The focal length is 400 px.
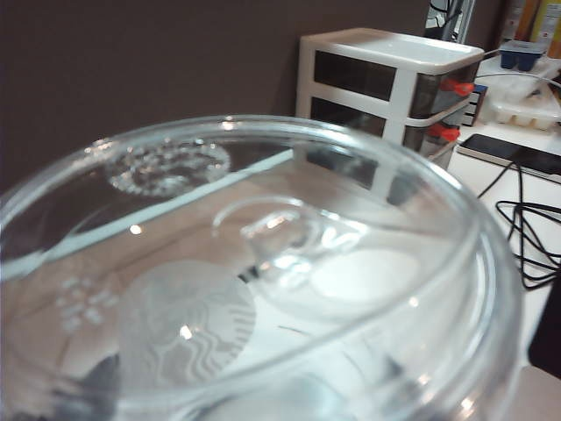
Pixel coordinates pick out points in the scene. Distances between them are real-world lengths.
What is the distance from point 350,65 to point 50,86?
0.272m

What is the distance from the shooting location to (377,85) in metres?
0.396

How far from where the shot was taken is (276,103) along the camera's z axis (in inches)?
17.89

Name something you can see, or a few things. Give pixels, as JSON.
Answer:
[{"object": "cup", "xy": [290, 263]}]

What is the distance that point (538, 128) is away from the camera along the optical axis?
2.234ft

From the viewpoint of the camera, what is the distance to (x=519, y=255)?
386mm

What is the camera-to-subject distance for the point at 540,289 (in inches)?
13.57

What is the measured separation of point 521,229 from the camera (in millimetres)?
421

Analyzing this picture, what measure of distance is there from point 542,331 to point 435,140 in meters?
0.211

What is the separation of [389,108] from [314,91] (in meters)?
0.097

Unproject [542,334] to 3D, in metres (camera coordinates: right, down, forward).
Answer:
(0.189, 0.092, 0.297)

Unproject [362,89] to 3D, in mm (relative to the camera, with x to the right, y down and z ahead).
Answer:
(77, -125, 410)

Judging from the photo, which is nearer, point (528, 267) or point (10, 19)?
point (10, 19)

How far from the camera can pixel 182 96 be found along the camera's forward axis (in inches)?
14.13

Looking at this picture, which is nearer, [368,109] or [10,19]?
[10,19]

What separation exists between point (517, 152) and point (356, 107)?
304mm

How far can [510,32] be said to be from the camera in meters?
0.876

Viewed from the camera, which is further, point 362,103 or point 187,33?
point 362,103
